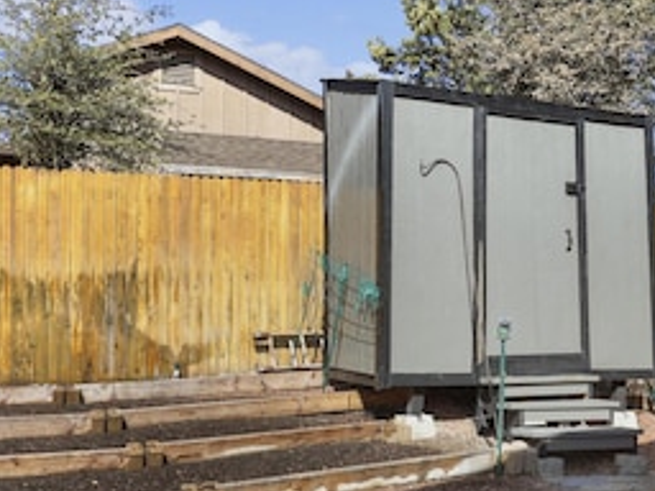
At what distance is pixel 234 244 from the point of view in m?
9.50

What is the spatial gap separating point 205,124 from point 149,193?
10.6 metres

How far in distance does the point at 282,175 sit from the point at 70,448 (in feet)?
43.3

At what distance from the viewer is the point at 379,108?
291 inches

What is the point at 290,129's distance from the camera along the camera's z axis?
20.8 m

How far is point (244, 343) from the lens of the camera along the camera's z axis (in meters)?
9.43

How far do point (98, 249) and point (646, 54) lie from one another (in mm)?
17784

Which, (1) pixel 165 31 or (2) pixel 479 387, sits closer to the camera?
(2) pixel 479 387

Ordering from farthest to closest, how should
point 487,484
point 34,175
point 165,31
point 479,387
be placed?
1. point 165,31
2. point 34,175
3. point 479,387
4. point 487,484

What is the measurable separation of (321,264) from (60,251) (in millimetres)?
2759

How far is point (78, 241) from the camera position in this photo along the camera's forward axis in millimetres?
8902

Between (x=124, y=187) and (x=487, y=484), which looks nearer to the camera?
(x=487, y=484)

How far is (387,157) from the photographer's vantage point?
7324mm

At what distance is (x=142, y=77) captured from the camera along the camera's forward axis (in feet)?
50.7

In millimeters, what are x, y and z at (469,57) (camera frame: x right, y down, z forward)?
(3907, -5053, 23463)

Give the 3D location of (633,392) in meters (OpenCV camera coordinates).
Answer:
(3.44, 1.65, 9.18)

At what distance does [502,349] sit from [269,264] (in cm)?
350

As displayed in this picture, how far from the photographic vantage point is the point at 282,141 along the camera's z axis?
20.2 m

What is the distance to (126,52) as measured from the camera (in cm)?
1548

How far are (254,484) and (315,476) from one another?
19.1 inches

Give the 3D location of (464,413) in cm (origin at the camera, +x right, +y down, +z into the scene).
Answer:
(130, 159, 782)

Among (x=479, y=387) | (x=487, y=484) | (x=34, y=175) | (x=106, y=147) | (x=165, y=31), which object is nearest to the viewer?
(x=487, y=484)

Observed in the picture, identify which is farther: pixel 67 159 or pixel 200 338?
pixel 67 159
